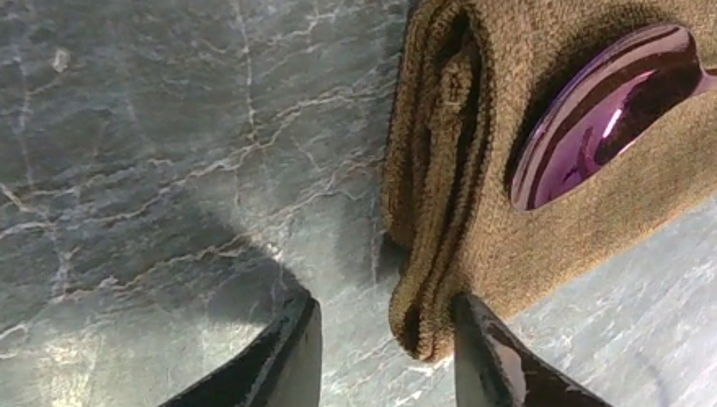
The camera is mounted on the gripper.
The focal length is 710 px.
Relative to the camera, the point at (600, 116) sits at a depth of 125 mm.
The z-distance from the camera to the point at (229, 107) is 107 mm.
The image puts the point at (108, 267) at a depth of 111 mm.
The point at (280, 40) has a depth from the camera of 106 mm.
Comparing how far the point at (538, 121) and the point at (601, 293) are from the camera, the farther is the point at (601, 293).
In this image, the depth of the point at (43, 152) is roughly 94 mm.
The segment joining the point at (108, 267) and the point at (43, 152) has a length of 24 mm.
